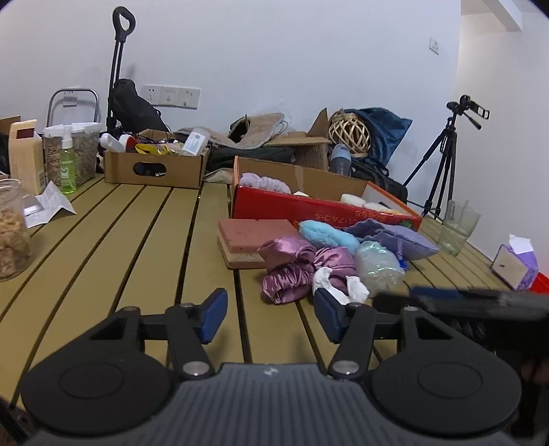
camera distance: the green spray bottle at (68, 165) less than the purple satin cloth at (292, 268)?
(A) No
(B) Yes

A

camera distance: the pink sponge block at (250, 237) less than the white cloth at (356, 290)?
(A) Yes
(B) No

B

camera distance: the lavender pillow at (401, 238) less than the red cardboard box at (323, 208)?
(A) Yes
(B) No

A

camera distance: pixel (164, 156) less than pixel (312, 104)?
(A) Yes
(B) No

A

